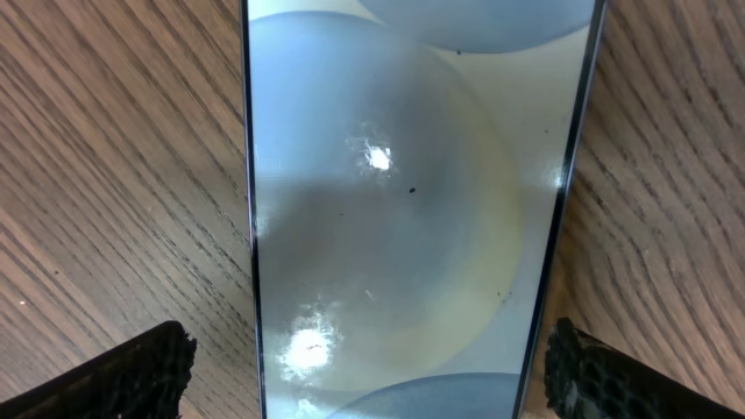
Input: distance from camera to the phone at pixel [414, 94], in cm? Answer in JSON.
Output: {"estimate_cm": 8.4}
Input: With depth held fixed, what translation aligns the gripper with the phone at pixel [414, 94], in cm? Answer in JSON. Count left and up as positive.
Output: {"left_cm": -1.0, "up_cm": 5.8}
